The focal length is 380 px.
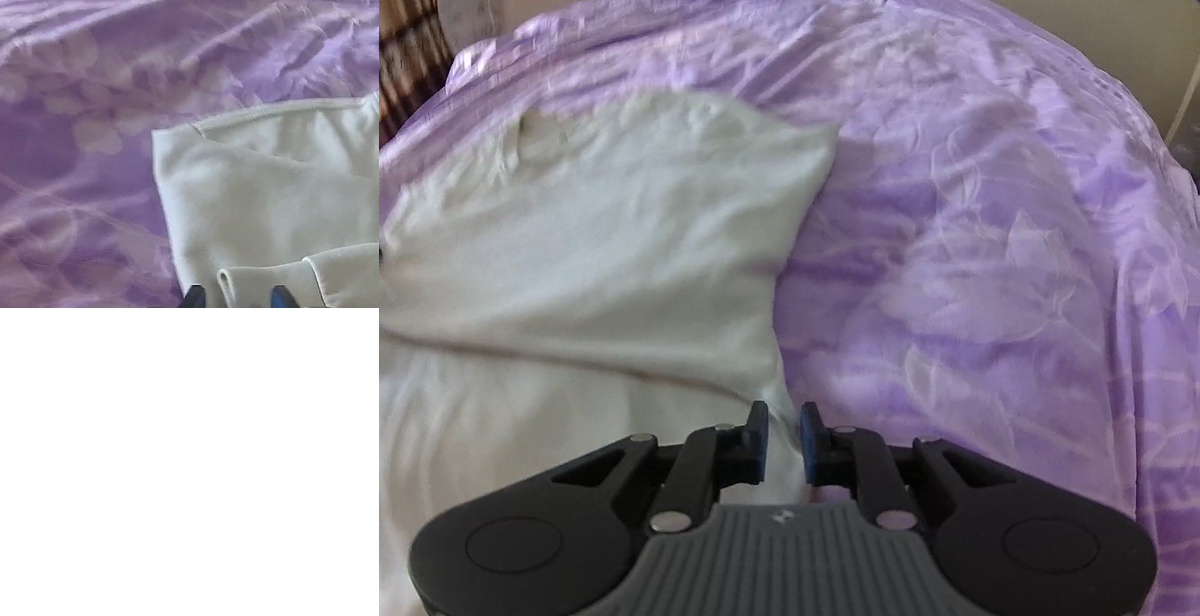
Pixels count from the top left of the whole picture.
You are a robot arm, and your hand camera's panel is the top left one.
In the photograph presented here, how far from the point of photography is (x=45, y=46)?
0.267m

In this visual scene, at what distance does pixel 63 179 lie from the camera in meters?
0.220

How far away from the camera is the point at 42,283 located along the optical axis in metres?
0.174

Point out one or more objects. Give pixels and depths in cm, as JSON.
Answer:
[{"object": "small white long-sleeved shirt", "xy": [336, 191], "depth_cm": 22.7}, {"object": "sleeve cuff", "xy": [232, 301], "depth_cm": 15.2}, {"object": "purple bedspread", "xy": [35, 94], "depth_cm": 24.5}]

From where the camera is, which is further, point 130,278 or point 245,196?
point 245,196

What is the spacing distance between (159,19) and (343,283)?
263 millimetres

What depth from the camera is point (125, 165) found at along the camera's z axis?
23.4 centimetres

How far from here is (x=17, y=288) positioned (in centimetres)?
16.9

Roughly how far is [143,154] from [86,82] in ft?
0.239

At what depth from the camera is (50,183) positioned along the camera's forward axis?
8.52 inches

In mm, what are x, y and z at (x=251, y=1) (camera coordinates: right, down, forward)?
(64, -171, 394)

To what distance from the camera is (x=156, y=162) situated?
234 mm

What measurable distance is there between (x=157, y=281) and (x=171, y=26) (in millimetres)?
226

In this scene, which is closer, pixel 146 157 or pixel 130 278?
pixel 130 278

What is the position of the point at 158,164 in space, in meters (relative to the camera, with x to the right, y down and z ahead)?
(-0.019, 0.006, 0.232)

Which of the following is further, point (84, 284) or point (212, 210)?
point (212, 210)

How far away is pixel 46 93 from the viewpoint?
0.249 m

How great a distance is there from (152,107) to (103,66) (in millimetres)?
52
